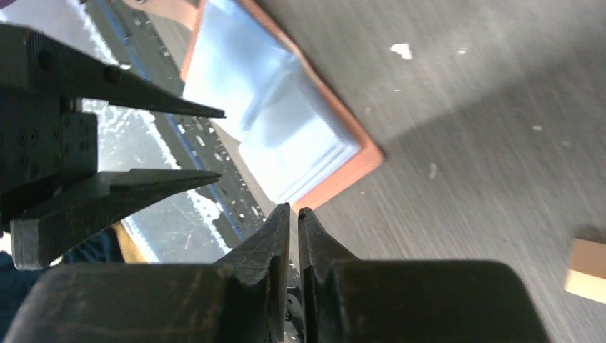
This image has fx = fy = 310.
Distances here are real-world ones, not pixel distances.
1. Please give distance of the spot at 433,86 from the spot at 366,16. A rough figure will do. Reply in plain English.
I get 2 in.
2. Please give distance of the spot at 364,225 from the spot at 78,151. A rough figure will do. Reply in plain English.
I get 7 in.
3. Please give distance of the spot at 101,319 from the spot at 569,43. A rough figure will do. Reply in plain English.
I get 6 in.
